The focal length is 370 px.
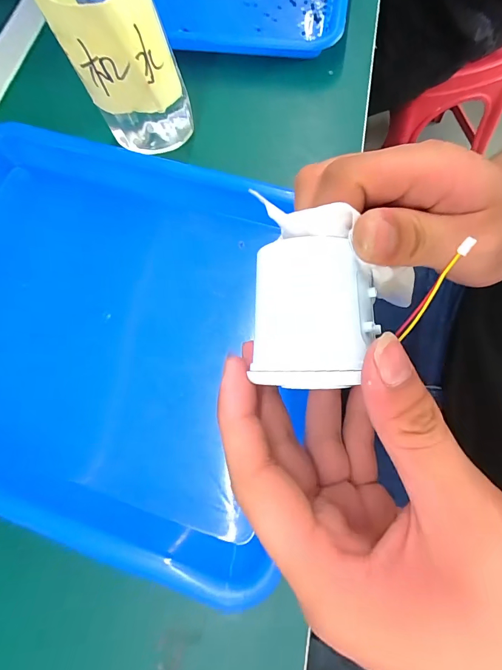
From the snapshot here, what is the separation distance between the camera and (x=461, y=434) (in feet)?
0.822

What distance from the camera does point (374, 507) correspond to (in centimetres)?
16.4

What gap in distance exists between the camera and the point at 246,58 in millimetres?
328

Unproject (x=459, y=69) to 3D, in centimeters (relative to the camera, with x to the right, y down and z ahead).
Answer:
(41.0, -51.7, 60.6)

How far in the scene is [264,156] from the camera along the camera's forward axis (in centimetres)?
30.4

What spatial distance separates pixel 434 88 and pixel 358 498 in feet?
2.670

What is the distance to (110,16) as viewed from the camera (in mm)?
204

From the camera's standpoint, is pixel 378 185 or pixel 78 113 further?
pixel 78 113

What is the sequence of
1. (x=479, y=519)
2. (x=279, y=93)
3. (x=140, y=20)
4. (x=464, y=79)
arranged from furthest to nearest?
(x=464, y=79) > (x=279, y=93) > (x=140, y=20) > (x=479, y=519)

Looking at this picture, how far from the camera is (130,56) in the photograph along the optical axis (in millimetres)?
229

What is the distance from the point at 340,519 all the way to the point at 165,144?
30.6 centimetres

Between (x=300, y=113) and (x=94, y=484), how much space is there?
0.327 meters

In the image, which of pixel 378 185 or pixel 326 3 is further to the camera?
pixel 326 3

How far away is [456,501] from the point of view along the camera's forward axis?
116mm

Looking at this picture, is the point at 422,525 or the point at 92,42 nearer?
the point at 422,525

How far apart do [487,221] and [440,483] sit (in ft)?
0.344

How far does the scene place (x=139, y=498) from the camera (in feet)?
0.812

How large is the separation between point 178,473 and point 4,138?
0.971 ft

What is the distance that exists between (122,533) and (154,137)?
0.288 metres

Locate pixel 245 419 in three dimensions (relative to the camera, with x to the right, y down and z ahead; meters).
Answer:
(0.000, 0.031, 0.151)

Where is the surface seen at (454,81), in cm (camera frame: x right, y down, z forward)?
(41.4, -51.3, 63.4)

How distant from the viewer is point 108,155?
0.287m

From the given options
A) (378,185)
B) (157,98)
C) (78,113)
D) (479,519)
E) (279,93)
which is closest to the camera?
(479,519)
